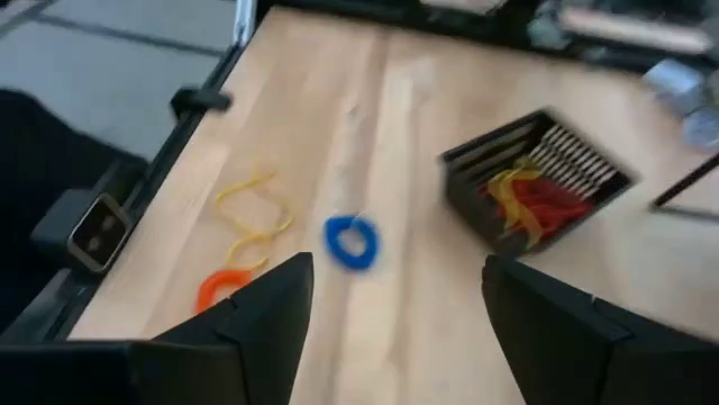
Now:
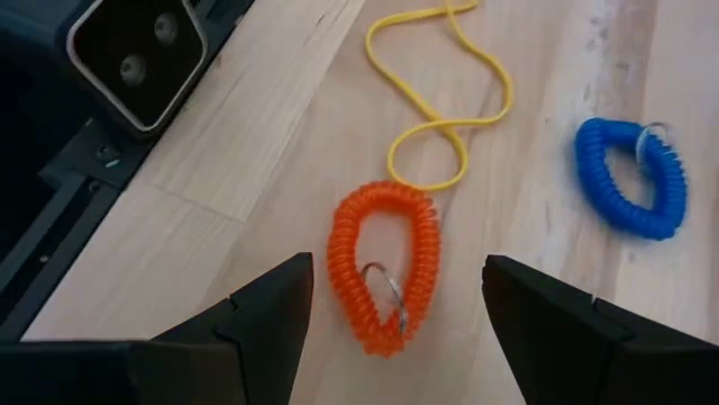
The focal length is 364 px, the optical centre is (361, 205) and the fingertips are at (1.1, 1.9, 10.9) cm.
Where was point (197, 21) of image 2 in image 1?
[124, 215]
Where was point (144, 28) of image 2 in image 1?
[98, 224]
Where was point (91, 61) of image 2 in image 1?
[79, 243]
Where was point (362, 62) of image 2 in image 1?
[214, 213]
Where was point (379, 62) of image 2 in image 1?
[223, 211]
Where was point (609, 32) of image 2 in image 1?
[345, 173]
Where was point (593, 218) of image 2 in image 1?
[337, 266]
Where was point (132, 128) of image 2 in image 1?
[92, 272]
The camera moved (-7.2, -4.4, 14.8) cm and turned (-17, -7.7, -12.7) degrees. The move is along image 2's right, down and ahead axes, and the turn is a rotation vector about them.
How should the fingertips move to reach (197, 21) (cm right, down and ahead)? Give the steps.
Same point in image 1: (124, 215)
Lens distortion: small
With the camera's turn undone = (124, 215) rotated by (17, 7.7, 12.7) degrees = (193, 61)
Shift in y = 61 - 21 = 40 px
Pixels from centre = 61 - 205 = -144 px
Depth = (focal length * move down - pixels from centre * move ahead) / shift = (364 * (-4.4) - (-144) * 14.8) / 40 = (-1601.6 - (-2131.2)) / 40 = 529.6 / 40 = 13.2 cm
Right of the camera = (x - centre x) * depth / focal length = (197 - 361) * 13.2 / 364 = -5.9 cm
Down from the camera = (y - centre y) * depth / focal length = (21 - 205) * 13.2 / 364 = -6.7 cm
Offset = (right, down, depth) - fingertips = (-5.9, -6.7, 13.2) - (1.1, 1.9, 10.9) = (-7.0, -8.6, 2.3) cm
Between the fingers? no
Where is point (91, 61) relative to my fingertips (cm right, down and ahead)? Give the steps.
Same point in image 1: (79, 243)
Lens distortion: too large to triangulate
Estimated depth ~ 9.5 cm
Right of the camera = (x - centre x) * depth / focal length = (91 - 361) * 9.5 / 364 = -7.0 cm
Down from the camera = (y - centre y) * depth / focal length = (61 - 205) * 9.5 / 364 = -3.8 cm
Offset = (right, down, depth) - fingertips = (-7.0, -3.8, 9.5) - (1.1, 1.9, 10.9) = (-8.1, -5.7, -1.4) cm
Between the fingers? no
